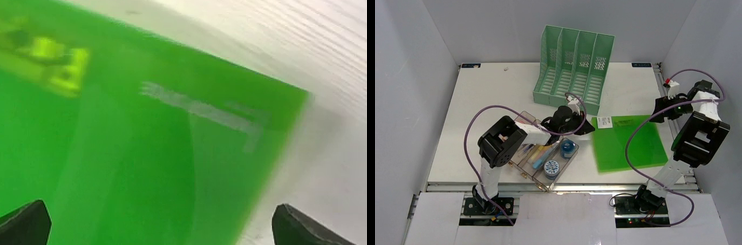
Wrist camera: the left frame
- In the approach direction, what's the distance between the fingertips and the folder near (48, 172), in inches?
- Approximately 3.1in.
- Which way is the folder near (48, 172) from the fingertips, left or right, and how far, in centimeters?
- Left by 7.3cm.
